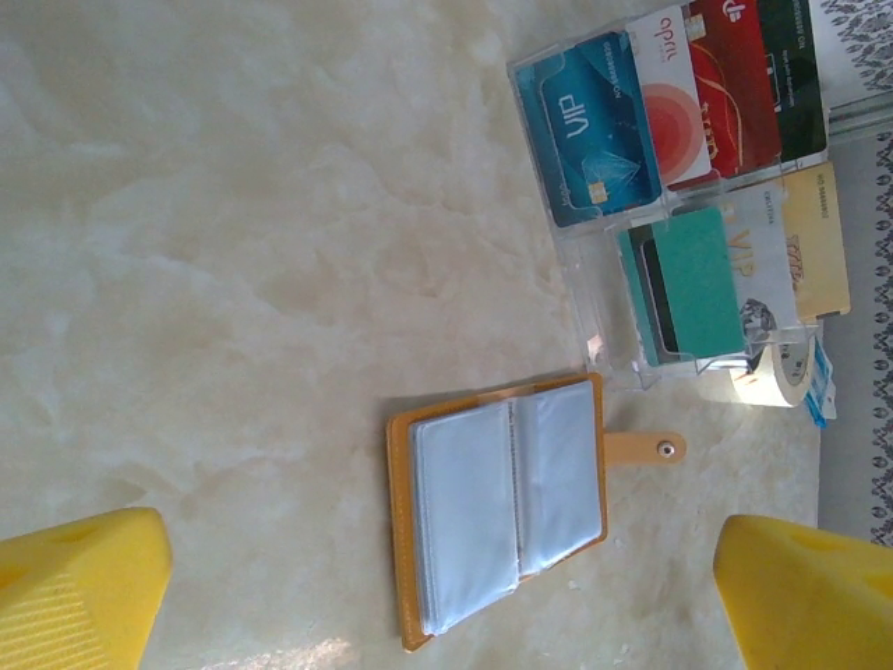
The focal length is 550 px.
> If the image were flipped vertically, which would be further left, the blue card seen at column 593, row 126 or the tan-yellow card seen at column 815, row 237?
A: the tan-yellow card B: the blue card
B
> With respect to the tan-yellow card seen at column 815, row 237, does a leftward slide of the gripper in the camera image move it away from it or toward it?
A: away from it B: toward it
A
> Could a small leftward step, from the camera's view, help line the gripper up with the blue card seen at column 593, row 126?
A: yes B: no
B
